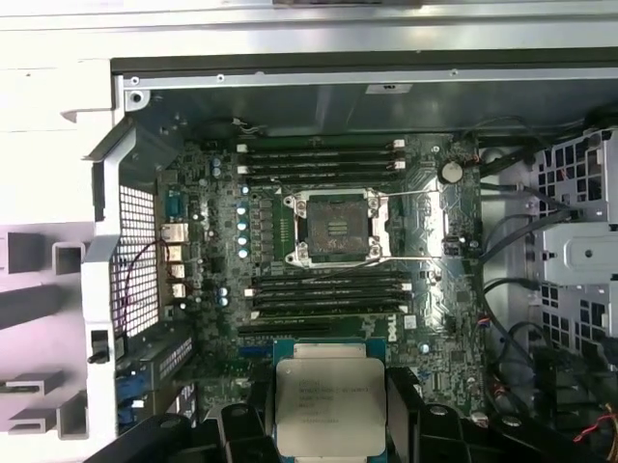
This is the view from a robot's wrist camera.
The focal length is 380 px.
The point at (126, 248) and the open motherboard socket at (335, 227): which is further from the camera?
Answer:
the open motherboard socket at (335, 227)
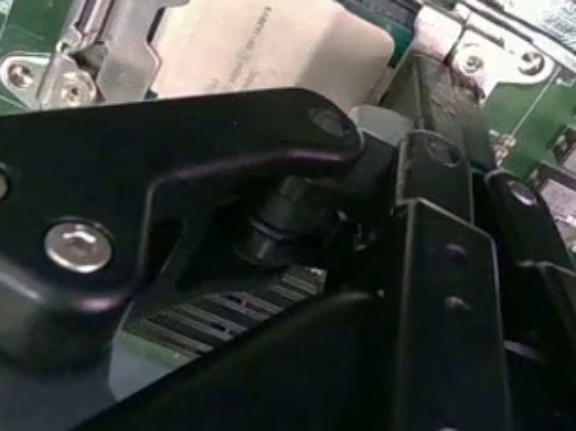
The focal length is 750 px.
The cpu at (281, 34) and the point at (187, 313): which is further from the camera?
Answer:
the point at (187, 313)
